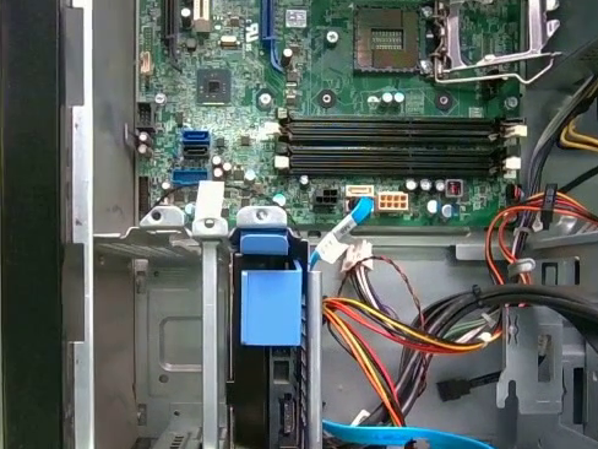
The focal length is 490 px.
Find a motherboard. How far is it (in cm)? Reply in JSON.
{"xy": [300, 99], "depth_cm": 30.5}
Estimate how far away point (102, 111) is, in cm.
24.9
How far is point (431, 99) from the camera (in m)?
0.307
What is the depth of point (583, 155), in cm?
31.8
